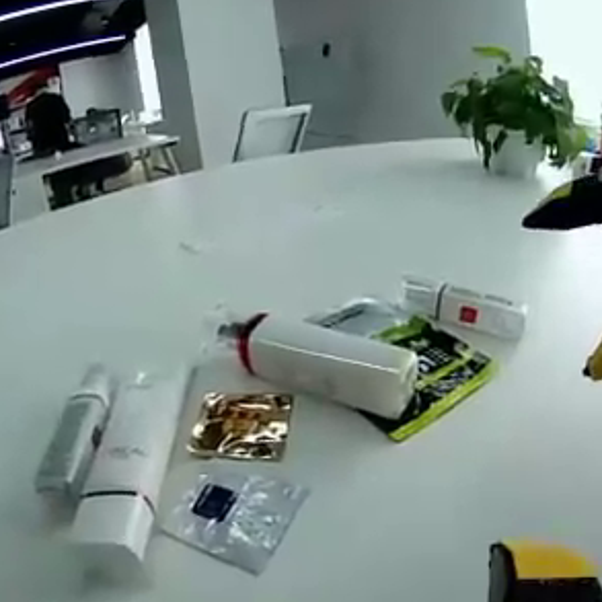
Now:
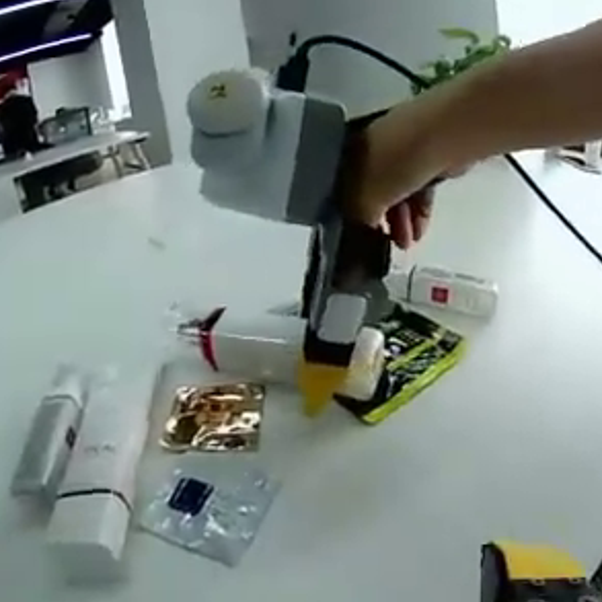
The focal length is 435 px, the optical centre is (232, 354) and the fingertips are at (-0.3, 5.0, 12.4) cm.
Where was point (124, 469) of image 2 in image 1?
[149, 472]
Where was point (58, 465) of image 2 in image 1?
[83, 464]
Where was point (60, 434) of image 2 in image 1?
[86, 434]
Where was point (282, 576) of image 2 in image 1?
[305, 586]
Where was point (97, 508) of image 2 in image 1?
[122, 509]
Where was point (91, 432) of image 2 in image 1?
[117, 433]
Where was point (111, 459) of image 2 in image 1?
[138, 461]
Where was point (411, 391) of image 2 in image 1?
[439, 410]
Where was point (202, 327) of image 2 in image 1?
[240, 332]
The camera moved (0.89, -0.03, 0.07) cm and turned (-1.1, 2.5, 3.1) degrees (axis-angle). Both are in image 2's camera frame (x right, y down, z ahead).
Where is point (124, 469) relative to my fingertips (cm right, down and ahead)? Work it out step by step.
Same point in image 1: (149, 472)
Lens distortion: too large to triangulate
Depth by eye ≈ 23.6 cm
Right of the camera ≈ -6.2 cm
Down from the camera ≈ 6.5 cm
From the fingertips = (right, down, depth) − fingertips = (-6.2, 6.5, 23.6) − (-0.3, 5.0, 12.4) = (-5.9, 1.5, 11.2) cm
Between the fingers? no
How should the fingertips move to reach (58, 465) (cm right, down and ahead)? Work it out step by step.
Same point in image 1: (83, 464)
Lens distortion: too large to triangulate
Depth by eye ≈ 24.4 cm
Right of the camera ≈ -10.6 cm
Down from the camera ≈ 6.7 cm
From the fingertips = (right, down, depth) − fingertips = (-10.6, 6.7, 24.4) − (-0.3, 5.0, 12.4) = (-10.3, 1.7, 12.0) cm
Between the fingers? no
